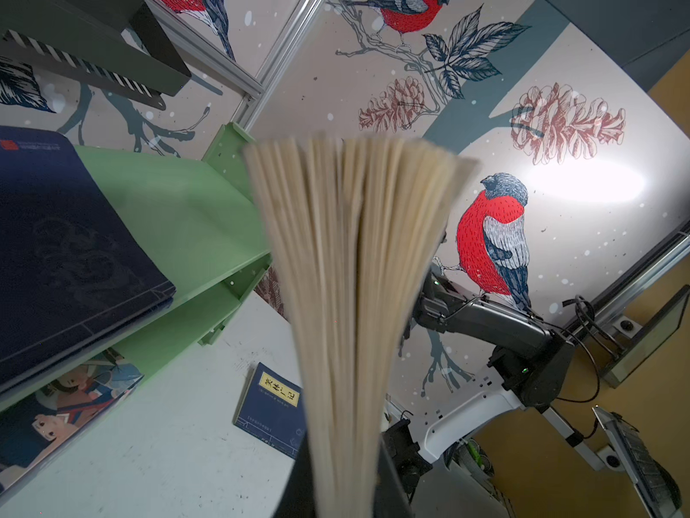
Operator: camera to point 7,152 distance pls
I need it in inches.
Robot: 6.5 inches
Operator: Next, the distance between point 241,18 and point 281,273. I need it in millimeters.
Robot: 735 millimeters
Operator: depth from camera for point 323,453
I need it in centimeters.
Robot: 6.4 centimeters
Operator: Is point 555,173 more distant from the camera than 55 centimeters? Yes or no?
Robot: yes
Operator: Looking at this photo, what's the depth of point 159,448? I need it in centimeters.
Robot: 40.1 centimeters
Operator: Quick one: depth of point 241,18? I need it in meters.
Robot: 0.593 meters
